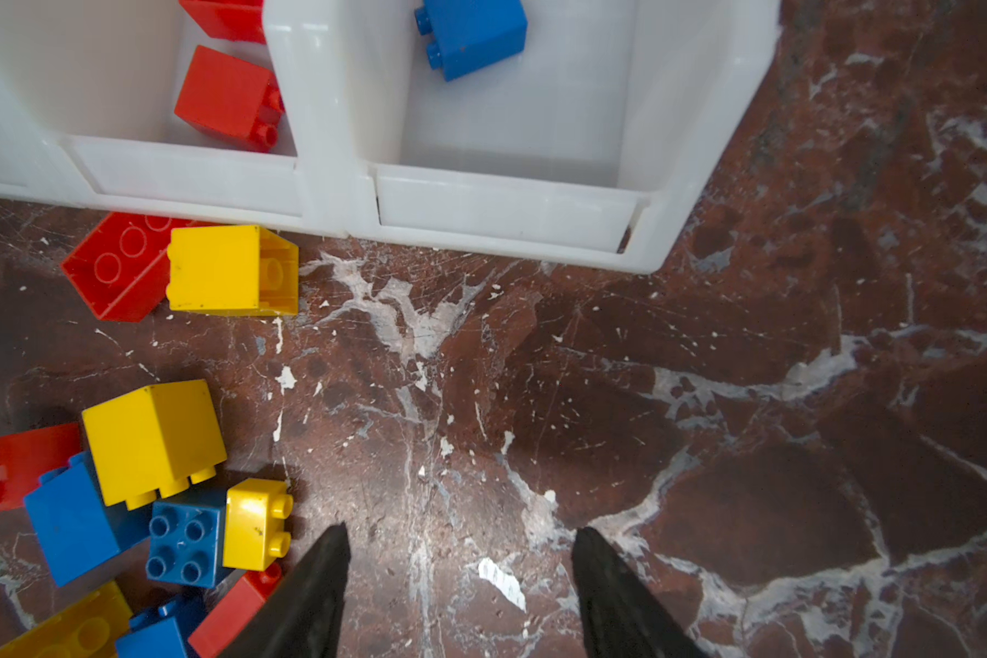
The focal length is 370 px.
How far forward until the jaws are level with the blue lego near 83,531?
3.8 centimetres

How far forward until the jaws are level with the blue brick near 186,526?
4.2 centimetres

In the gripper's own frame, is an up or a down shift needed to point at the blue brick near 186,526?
Down

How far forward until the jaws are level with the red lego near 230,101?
12.8 centimetres

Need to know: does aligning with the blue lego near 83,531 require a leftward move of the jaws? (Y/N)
Y

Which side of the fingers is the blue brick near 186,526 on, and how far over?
Left: 11.6 centimetres

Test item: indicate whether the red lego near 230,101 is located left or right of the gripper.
Left

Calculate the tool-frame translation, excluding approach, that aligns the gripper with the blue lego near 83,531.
Left: 15.5 centimetres, down: 4.9 centimetres

